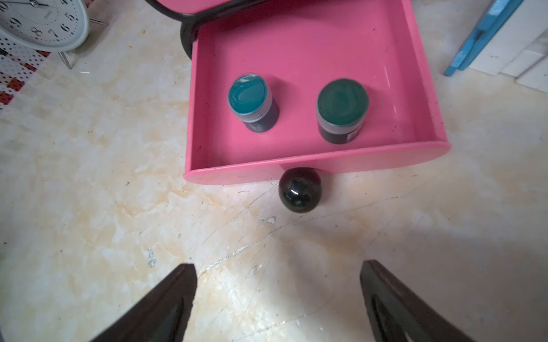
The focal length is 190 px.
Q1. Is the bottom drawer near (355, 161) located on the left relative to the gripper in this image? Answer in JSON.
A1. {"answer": false}

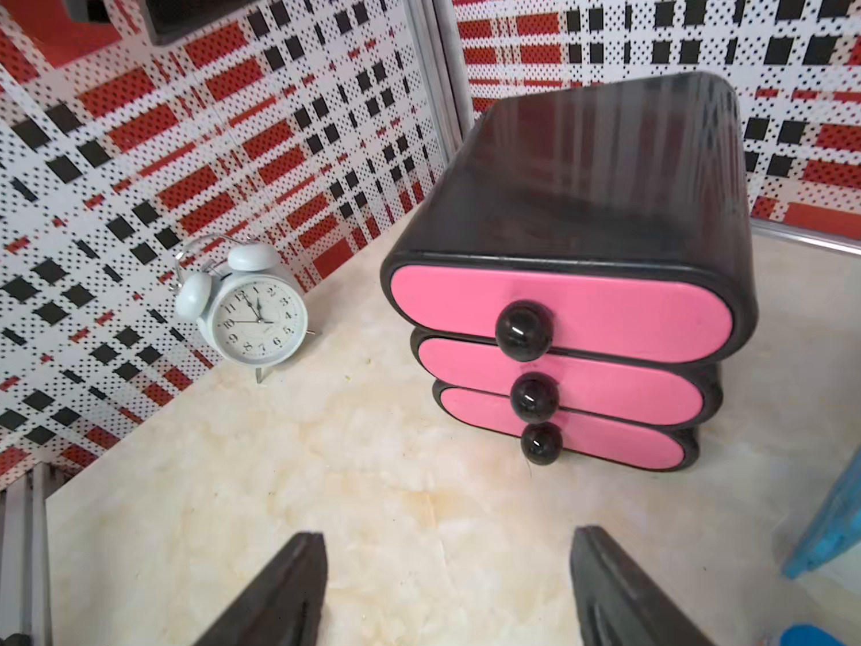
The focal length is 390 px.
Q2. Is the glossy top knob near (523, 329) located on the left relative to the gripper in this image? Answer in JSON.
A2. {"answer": false}

